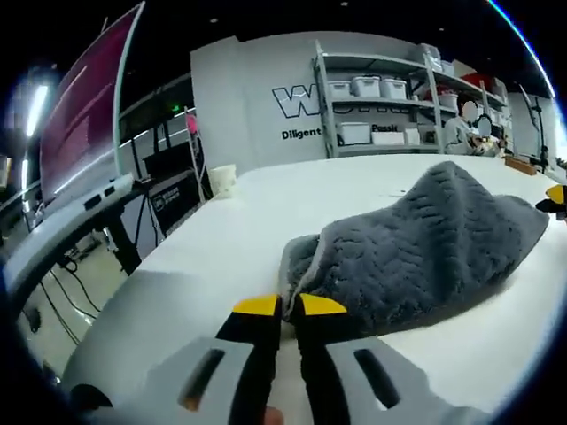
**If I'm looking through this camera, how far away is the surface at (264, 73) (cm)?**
203.3cm

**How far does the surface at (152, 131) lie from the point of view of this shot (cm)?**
265.7cm

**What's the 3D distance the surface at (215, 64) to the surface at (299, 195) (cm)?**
261.9cm

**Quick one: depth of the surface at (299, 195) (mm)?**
425mm

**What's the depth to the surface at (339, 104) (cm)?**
217.6cm

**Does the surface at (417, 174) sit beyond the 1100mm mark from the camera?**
no

